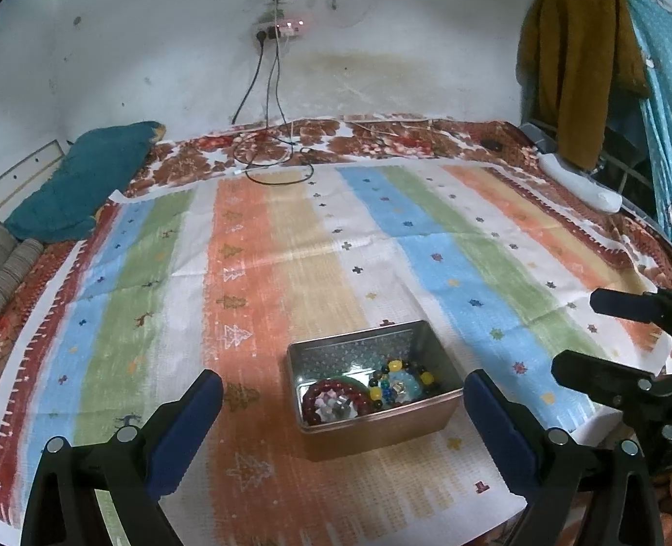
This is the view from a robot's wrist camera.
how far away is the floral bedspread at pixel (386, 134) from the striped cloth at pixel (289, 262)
~0.765 m
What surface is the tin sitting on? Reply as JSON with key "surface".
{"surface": "striped multicolour cloth"}
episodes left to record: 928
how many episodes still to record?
928 episodes left
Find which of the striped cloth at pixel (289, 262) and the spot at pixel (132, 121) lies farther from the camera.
the spot at pixel (132, 121)
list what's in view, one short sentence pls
An open metal tin with beaded items, a striped cloth, a floral bedspread, a teal pillow, cables, a hanging brown cloth and black gripper fingers.
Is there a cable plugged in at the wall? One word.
Yes
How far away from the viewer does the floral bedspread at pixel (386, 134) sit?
~0.999 m
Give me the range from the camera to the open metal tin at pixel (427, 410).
~0.217 m
